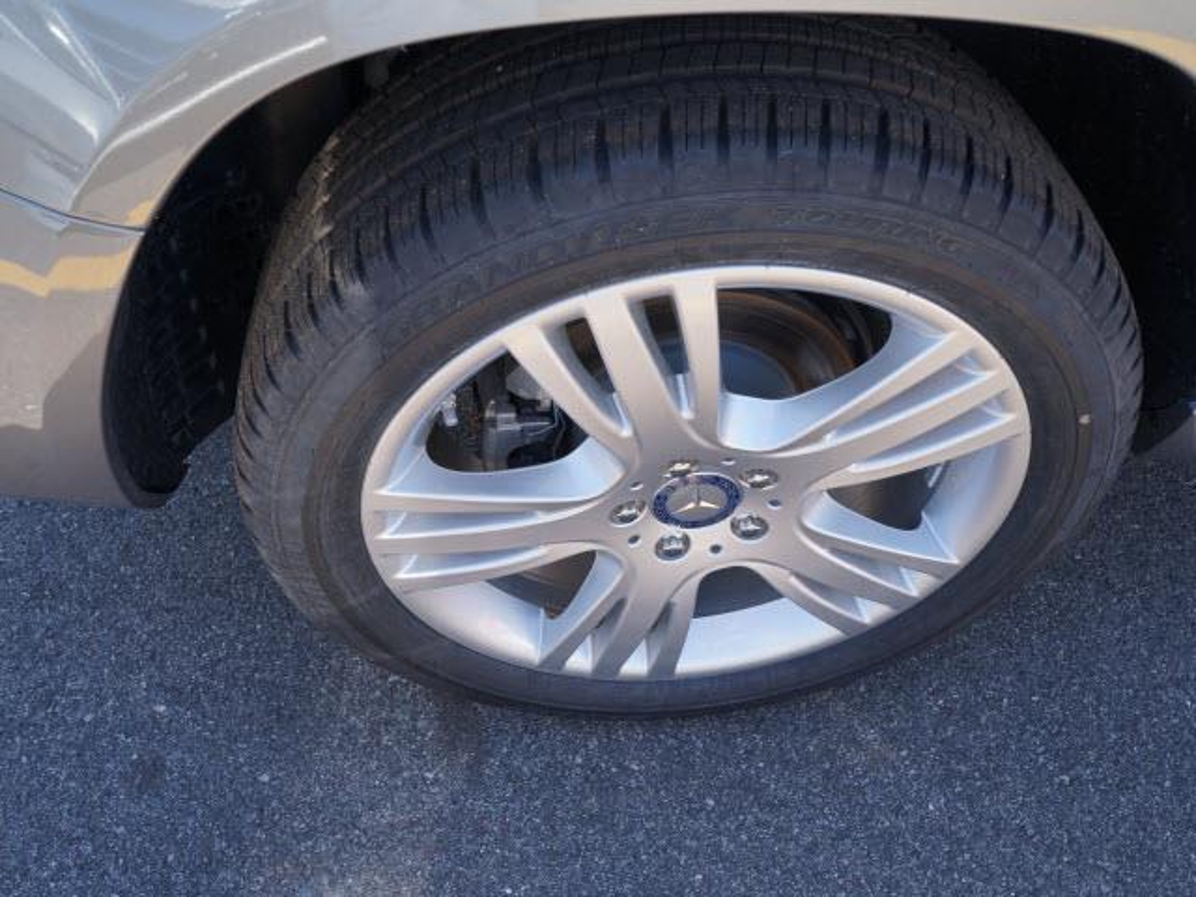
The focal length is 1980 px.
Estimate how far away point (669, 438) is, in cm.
150.8
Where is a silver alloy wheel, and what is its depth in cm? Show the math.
Position in the image: (697, 484)
Edge pixels: (367, 541), (1028, 428)
Size in pixels = sqrt((1028 - 367)^2 + (541 - 428)^2) = 671 px
True size: about 53.1 cm
Distance from the camera = focal length * true size / size in pixels = 1980 * 53.1 / 671 = 156.7 cm
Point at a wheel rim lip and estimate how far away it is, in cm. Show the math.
Position in the image: (709, 636)
Edge pixels: (372, 557), (1028, 417)
Size in pixels = sqrt((1028 - 372)^2 + (557 - 417)^2) = 671 px
True size: about 56.3 cm
Distance from the camera = focal length * true size / size in pixels = 1980 * 56.3 / 671 = 166.1 cm
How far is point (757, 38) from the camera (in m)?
1.405
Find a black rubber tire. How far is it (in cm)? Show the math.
Position in the image: (632, 204)
Edge pixels: (251, 339), (1088, 219)
Size in pixels = sqrt((1088 - 251)^2 + (339 - 219)^2) = 846 px
True size: about 60.5 cm
Distance from the camera = focal length * true size / size in pixels = 1980 * 60.5 / 846 = 141.6 cm
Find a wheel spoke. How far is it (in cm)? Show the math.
Position in the image: (501, 484)
Edge pixels: (369, 499), (621, 473)
Size in pixels = sqrt((621 - 369)^2 + (499 - 473)^2) = 253 px
True size: about 19.9 cm
Distance from the camera = focal length * true size / size in pixels = 1980 * 19.9 / 253 = 155.7 cm
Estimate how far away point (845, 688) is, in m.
1.821
